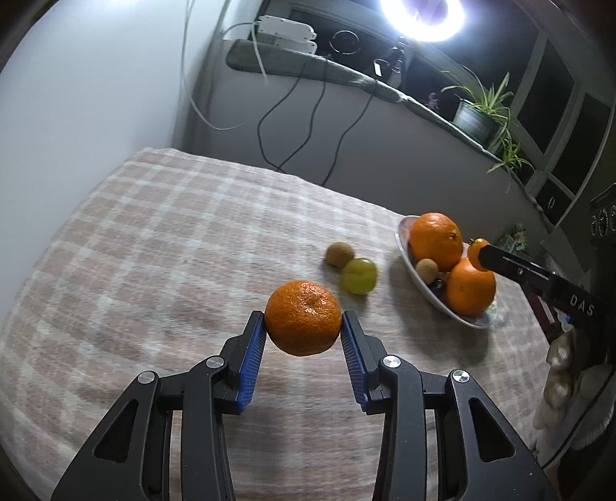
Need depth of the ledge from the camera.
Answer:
About 40.7 centimetres
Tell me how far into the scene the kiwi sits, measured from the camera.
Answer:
About 22.0 centimetres
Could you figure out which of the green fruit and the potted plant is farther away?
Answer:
The potted plant
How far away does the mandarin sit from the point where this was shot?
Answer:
About 10.4 centimetres
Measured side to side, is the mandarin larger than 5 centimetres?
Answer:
No
